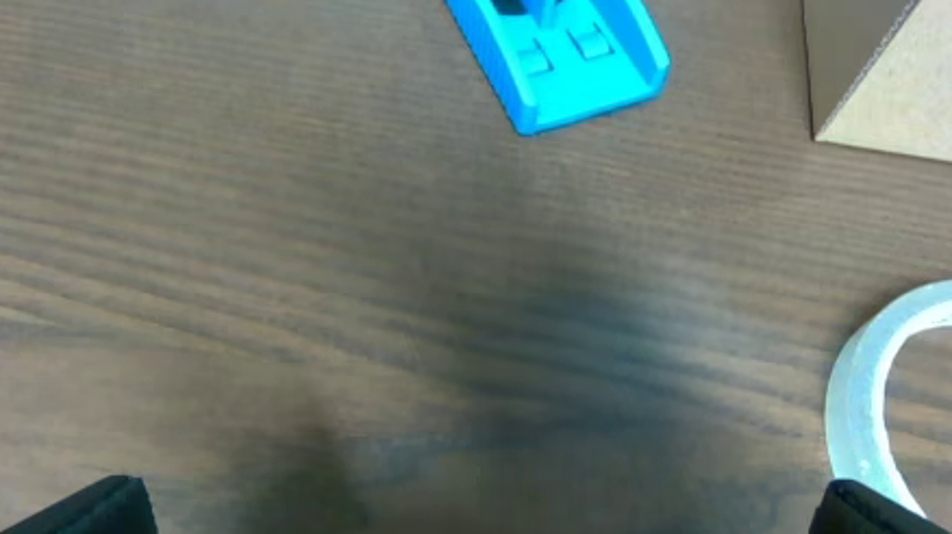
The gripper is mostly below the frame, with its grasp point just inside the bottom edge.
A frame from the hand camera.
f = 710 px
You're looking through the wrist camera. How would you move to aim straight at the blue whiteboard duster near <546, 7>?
right 23 mm / up 47 mm
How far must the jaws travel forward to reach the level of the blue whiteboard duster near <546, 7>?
177 mm
